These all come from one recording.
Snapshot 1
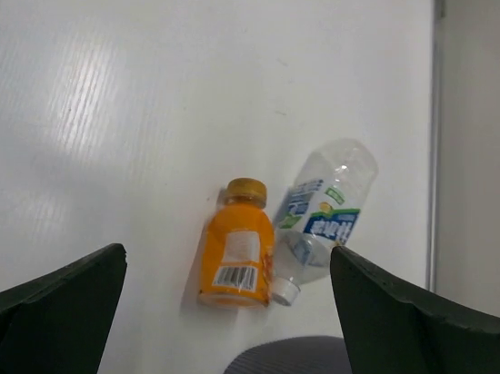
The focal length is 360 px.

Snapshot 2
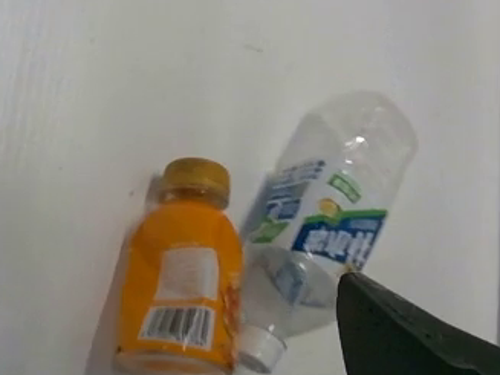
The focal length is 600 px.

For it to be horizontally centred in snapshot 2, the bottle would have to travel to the left.
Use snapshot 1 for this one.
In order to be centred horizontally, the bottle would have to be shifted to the left.
